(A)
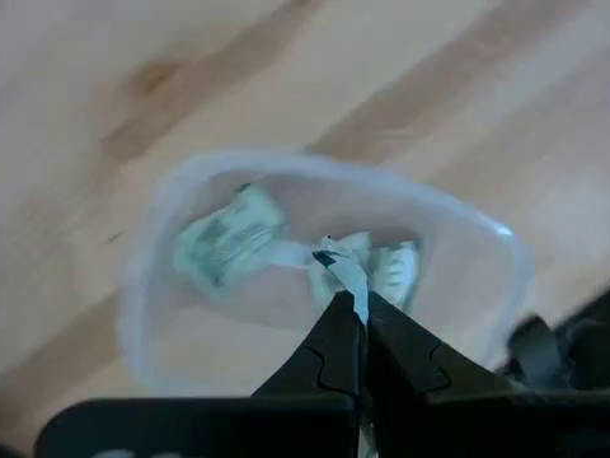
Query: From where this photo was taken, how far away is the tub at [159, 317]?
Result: 17.1 centimetres
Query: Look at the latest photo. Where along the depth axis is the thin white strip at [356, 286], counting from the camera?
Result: 10.7 centimetres
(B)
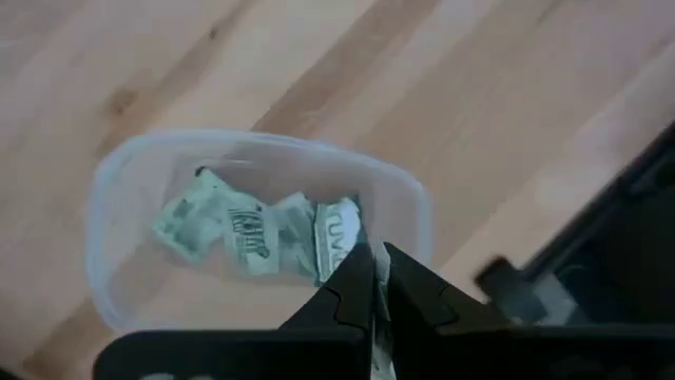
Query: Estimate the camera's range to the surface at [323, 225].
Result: 17.7 centimetres
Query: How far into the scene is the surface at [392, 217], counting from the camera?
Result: 19.5 centimetres
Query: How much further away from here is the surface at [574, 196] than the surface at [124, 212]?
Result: 3.7 centimetres
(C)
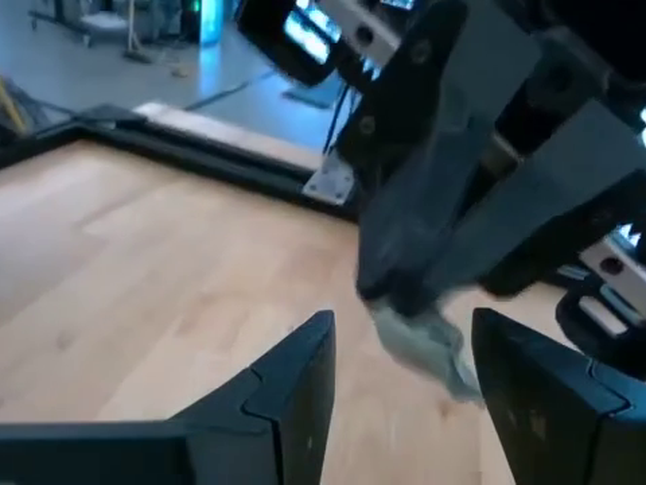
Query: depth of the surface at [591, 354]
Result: 13.4 centimetres
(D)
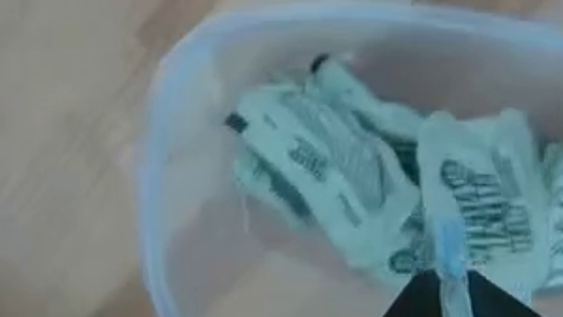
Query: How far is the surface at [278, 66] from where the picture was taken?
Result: 17.0 centimetres
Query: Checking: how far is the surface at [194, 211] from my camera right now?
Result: 18.8 centimetres
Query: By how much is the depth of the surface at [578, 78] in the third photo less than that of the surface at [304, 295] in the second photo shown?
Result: 9.6 centimetres
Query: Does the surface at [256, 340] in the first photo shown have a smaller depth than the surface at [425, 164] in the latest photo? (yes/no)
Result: no
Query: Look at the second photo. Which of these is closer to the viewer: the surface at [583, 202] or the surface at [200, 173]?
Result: the surface at [200, 173]
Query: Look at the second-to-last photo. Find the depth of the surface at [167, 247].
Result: 40.0 centimetres
